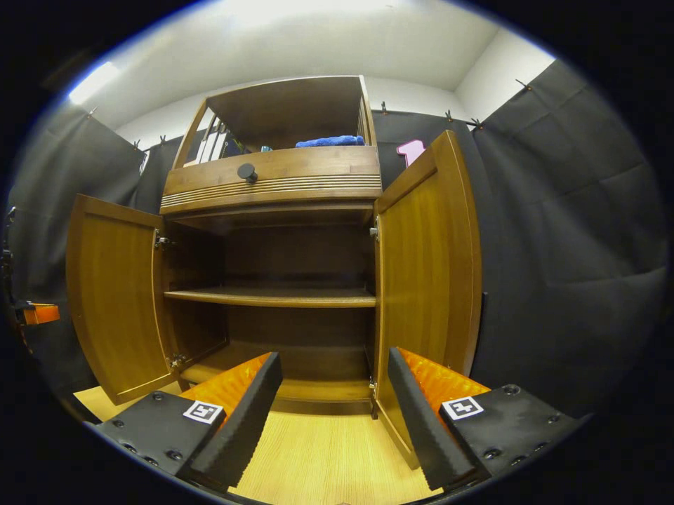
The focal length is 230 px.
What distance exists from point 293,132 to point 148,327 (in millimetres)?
1019

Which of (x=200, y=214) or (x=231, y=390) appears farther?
(x=200, y=214)

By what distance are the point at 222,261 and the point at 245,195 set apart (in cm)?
47.4

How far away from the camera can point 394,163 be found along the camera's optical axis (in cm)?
99.4

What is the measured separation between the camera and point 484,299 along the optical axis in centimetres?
19.5

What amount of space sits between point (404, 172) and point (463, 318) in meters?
0.239

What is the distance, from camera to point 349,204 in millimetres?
473

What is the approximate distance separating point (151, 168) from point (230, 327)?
3.362 feet

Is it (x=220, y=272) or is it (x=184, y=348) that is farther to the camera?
(x=220, y=272)

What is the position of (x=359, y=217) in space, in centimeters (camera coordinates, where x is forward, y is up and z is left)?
(57.3, 10.2, -5.7)

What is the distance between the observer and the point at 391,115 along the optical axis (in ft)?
3.500

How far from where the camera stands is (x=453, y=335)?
0.184 meters

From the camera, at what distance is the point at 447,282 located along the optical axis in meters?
0.208

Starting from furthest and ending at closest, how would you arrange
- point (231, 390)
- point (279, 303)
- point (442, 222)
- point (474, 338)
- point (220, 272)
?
point (220, 272) → point (279, 303) → point (442, 222) → point (474, 338) → point (231, 390)

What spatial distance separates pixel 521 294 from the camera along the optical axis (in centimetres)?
73.6

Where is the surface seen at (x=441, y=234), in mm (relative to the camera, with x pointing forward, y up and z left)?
(220, 22, -111)

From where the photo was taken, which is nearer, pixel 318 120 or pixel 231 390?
pixel 231 390

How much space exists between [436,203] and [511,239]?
94.5 centimetres

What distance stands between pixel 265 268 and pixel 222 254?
0.195 metres

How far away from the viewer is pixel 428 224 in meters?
0.251

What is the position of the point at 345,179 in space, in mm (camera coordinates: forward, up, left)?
(468, 182, -18)

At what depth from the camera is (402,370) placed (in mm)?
110

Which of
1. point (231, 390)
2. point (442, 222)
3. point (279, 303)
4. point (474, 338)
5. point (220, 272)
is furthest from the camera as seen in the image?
point (220, 272)
